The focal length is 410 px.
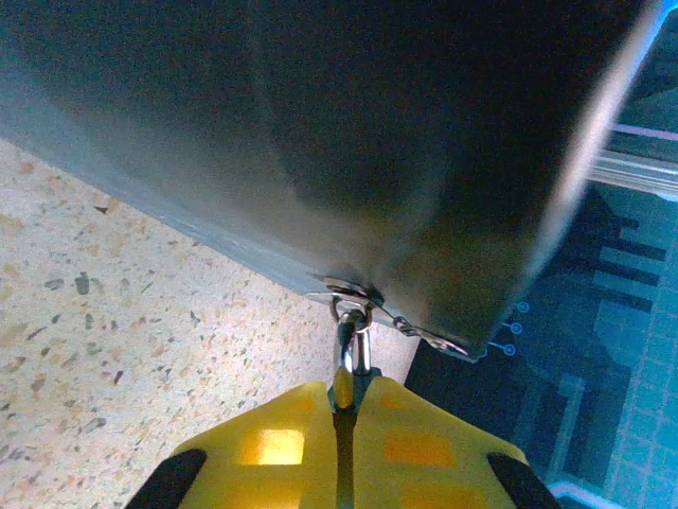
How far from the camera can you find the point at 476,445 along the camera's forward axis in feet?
0.21

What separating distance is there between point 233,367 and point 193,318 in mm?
37

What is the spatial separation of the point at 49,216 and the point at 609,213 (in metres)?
0.78

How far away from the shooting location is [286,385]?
0.663 ft

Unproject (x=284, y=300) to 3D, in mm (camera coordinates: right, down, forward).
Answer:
(-23, 19, 172)

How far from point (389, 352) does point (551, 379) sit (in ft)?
1.13

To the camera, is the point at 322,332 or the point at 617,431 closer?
the point at 322,332

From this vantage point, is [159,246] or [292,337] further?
[292,337]

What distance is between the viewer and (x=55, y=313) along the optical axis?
3.20 inches

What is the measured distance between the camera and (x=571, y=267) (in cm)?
66.6

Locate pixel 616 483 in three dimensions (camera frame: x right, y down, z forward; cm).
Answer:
(38.1, 31.4, 56.1)

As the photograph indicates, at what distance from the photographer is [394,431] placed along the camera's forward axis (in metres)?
0.07

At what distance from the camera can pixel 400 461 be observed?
0.07m

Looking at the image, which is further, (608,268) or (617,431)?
(608,268)

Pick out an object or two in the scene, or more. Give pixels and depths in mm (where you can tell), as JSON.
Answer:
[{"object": "padlock", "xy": [354, 350], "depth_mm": 97}, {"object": "blue tin", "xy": [350, 139]}]

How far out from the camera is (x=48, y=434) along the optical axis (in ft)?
0.29

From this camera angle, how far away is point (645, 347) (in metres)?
0.60

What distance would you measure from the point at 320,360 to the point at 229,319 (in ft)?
0.35
